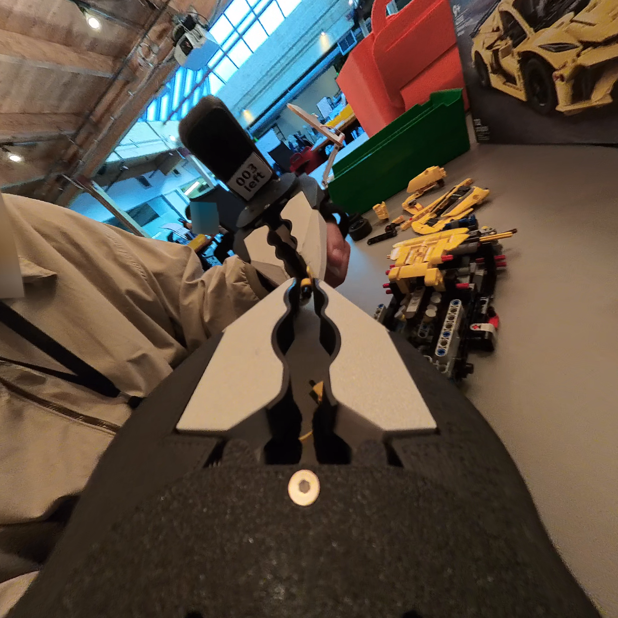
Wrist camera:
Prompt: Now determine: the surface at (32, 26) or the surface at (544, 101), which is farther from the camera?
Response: surface at (32, 26)

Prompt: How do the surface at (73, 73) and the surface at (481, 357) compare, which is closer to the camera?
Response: surface at (481, 357)

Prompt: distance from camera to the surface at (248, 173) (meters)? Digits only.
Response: 0.246

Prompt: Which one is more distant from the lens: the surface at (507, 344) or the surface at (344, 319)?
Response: surface at (507, 344)

